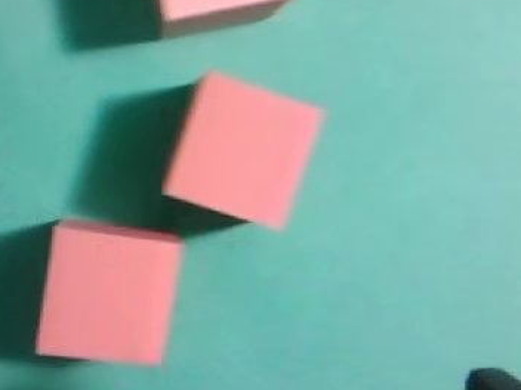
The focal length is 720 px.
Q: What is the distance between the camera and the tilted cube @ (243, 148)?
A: 17.0 cm
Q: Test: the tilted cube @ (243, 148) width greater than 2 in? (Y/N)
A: N
